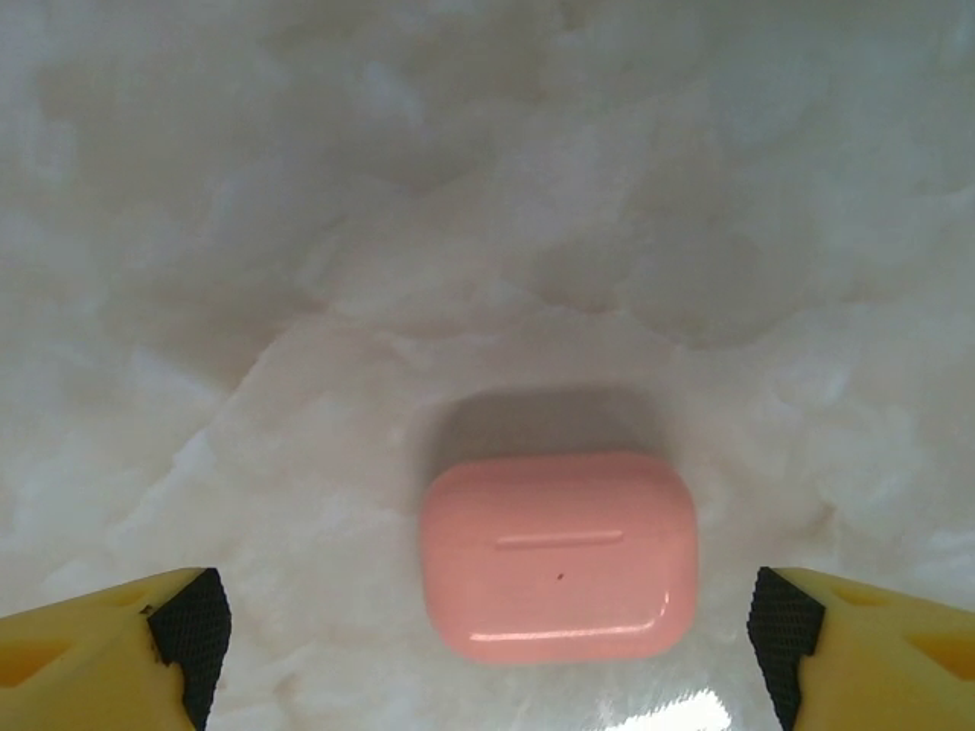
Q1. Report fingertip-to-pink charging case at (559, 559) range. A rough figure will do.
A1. 32mm

